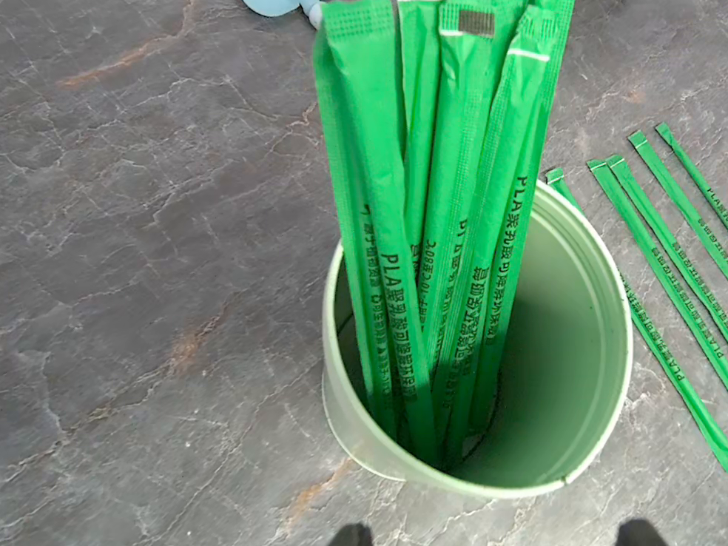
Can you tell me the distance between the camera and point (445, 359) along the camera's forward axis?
0.596ft

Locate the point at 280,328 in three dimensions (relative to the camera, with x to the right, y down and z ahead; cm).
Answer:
(-4.3, 3.0, 30.9)

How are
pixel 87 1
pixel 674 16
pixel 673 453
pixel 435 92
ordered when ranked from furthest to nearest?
1. pixel 674 16
2. pixel 87 1
3. pixel 673 453
4. pixel 435 92

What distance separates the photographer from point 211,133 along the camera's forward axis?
344 millimetres

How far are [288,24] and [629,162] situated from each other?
0.27 m

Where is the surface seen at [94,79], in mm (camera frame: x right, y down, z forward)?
(-154, -109, 349)

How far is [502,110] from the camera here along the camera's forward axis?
0.439ft

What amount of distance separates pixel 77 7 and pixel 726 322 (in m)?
0.48

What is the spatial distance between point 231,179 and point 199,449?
0.484 feet

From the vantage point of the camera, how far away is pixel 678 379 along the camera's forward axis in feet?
1.02

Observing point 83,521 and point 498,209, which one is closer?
point 498,209

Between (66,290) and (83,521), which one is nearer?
(83,521)

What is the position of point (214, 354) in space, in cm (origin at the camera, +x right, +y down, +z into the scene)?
(-7.6, 4.2, 30.3)

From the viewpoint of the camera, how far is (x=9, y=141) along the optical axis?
1.091ft

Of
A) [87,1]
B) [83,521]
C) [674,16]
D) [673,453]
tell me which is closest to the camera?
[83,521]

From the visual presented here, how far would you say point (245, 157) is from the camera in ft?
1.12

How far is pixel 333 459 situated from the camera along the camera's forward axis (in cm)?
28.9

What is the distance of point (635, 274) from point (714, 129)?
0.17m

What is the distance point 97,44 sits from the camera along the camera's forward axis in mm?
356

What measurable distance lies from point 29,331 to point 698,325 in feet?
1.35

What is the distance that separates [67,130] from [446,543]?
309 mm

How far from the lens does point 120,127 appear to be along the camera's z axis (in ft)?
1.11
